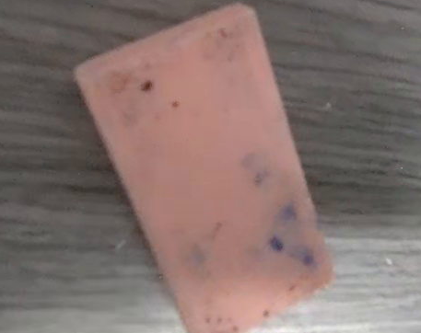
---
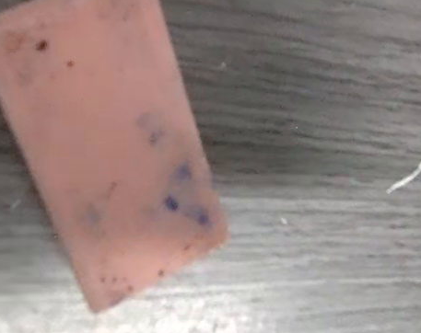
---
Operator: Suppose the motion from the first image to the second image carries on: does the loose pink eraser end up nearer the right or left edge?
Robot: left
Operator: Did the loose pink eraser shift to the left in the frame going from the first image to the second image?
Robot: yes
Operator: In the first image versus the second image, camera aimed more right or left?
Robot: left
